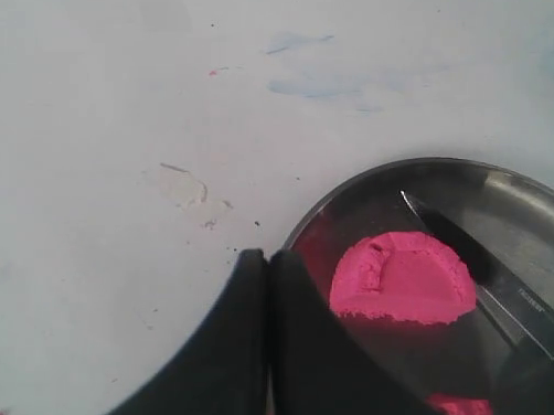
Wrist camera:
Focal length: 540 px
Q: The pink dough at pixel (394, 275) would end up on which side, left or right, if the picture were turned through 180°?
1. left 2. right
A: 1
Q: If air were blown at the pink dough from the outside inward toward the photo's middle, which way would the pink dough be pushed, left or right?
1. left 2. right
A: 1
